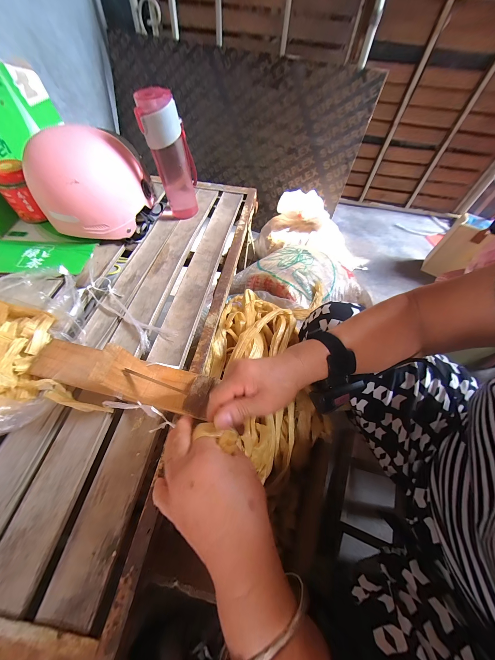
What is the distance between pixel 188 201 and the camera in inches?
22.48

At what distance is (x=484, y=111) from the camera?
129.2 cm

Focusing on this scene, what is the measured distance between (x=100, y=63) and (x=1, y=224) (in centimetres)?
117.0

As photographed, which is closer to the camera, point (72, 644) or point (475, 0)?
point (72, 644)

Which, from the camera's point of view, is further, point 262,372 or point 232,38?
point 232,38

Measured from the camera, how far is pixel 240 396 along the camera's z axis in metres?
0.239

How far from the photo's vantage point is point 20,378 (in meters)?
0.333

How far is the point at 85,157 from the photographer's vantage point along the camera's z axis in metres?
0.407

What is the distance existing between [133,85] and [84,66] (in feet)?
0.627

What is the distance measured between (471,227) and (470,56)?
104.0cm

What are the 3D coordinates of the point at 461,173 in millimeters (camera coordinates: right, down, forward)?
(1409, -1032, 1487)

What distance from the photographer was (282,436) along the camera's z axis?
16.24 inches

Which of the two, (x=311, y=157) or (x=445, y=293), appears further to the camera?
(x=311, y=157)

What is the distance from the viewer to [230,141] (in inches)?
42.50

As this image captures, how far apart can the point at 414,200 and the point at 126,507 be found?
218.3 cm

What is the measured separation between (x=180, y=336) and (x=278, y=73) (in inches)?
45.93

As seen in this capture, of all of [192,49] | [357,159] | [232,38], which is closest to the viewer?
[192,49]

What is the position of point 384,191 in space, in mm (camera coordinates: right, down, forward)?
(941, -958, 1556)

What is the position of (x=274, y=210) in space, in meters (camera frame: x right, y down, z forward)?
(0.140, -0.628, 1.183)

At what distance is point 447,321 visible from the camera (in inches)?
10.15

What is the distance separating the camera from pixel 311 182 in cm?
108.3

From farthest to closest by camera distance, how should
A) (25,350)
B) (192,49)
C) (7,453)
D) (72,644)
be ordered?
(192,49)
(25,350)
(7,453)
(72,644)

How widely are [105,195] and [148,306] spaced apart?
245 mm
